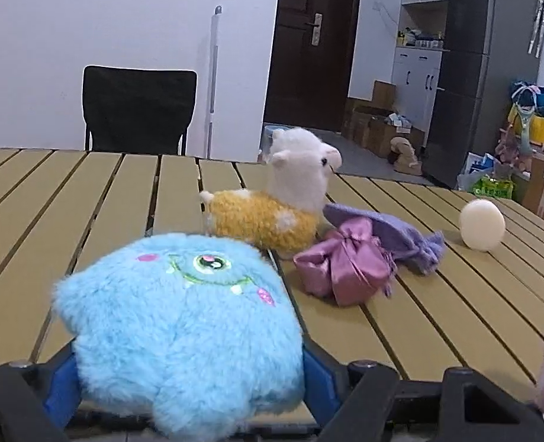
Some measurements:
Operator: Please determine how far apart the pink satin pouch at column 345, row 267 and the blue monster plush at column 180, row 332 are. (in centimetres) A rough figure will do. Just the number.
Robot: 24
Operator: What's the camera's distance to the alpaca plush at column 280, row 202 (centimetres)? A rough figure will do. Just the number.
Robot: 39
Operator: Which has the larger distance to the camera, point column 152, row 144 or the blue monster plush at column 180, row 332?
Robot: point column 152, row 144
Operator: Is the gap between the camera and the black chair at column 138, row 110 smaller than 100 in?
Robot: yes
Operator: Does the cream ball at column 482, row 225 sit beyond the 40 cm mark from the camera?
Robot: yes
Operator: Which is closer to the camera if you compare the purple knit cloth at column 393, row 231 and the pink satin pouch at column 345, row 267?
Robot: pink satin pouch
